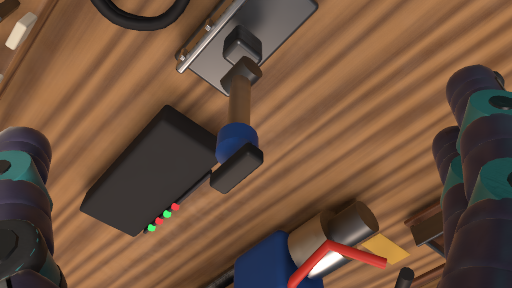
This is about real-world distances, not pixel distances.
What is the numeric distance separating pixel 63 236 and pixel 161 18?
2.219 ft

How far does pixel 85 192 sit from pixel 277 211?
1.435ft

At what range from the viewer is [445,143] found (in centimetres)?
11.7

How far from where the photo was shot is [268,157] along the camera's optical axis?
85.1cm

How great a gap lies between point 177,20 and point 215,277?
69.8 cm

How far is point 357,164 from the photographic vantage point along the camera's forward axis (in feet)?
2.831

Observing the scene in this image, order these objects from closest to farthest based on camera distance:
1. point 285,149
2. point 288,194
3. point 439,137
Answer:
point 439,137
point 285,149
point 288,194

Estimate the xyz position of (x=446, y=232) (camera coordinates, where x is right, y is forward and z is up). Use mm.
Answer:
(44, 94, -20)

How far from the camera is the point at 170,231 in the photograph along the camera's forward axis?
1001 mm

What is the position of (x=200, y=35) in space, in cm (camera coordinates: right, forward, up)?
(-8.0, 58.9, 15.7)

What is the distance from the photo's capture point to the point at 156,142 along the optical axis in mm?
749

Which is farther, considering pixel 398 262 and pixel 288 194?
pixel 398 262

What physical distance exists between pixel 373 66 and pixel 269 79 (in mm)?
184

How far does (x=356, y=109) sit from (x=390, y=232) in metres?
0.389

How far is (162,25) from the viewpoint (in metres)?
0.603

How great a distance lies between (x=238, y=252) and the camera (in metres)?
1.054

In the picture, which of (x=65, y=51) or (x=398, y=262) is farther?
(x=398, y=262)

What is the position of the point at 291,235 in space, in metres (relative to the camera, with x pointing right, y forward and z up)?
(0.082, 0.942, -0.211)

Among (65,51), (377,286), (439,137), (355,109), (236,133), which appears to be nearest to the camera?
(439,137)

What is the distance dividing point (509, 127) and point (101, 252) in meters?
1.107

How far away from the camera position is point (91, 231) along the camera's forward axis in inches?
39.41

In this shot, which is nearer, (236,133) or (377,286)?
(236,133)

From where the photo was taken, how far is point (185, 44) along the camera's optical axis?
0.652 m
